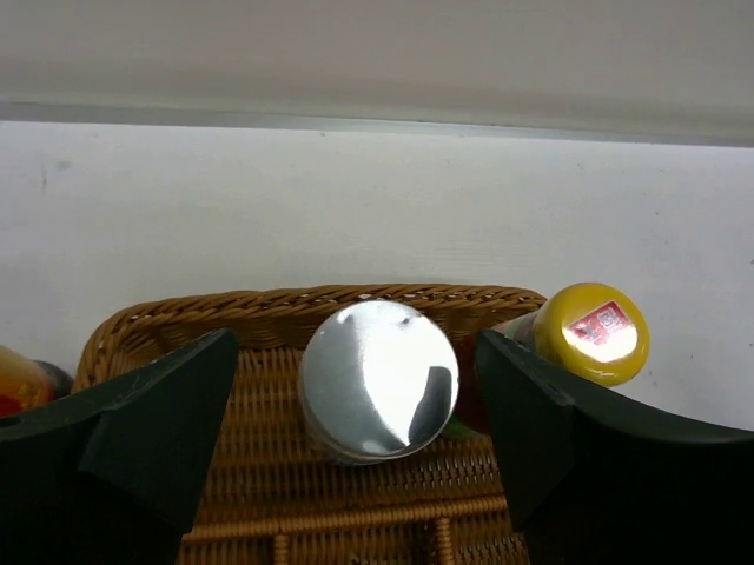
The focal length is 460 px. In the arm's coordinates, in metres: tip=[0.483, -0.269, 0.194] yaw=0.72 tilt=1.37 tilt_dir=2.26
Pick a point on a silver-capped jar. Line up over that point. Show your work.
Silver-capped jar: pixel (378, 371)
Where the gripper would land: (346, 358)
Gap right in the picture ~ 0.012 m
Gap up in the picture ~ -0.004 m
Picture right, in the arm's axes = (cos(yaw), sin(yaw)) = (cos(0.72), sin(0.72)) = (0.752, 0.659)
Picture up, in the arm's axes = (-sin(yaw), cos(yaw)) = (-0.659, 0.752)
Move = gap right * picture right + gap up * picture up = 0.012 * (0.752, 0.659) + (-0.004) * (-0.659, 0.752) = (0.012, 0.005) m
New position = tip + move = (0.483, -0.269) + (0.012, 0.005) = (0.495, -0.264) m
Distance to move = sqrt(0.012**2 + 0.005**2) = 0.013 m
Already lined up (within 0.02 m)? 0.013 < 0.02, so yes
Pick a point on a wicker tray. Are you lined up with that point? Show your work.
Wicker tray: pixel (278, 505)
Where the gripper would land: (346, 358)
Gap right in the picture ~ -0.021 m
Gap up in the picture ~ -0.042 m
Picture right, in the arm's axes = (cos(yaw), sin(yaw)) = (cos(0.72), sin(0.72)) = (0.752, 0.659)
Picture up, in the arm's axes = (-sin(yaw), cos(yaw)) = (-0.659, 0.752)
Move = gap right * picture right + gap up * picture up = -0.021 * (0.752, 0.659) + (-0.042) * (-0.659, 0.752) = (0.012, -0.045) m
New position = tip + move = (0.483, -0.269) + (0.012, -0.045) = (0.495, -0.314) m
Distance to move = sqrt(0.012**2 + (-0.045)**2) = 0.047 m
Lined up (within 0.02 m)? 0.047 >= 0.02, so no
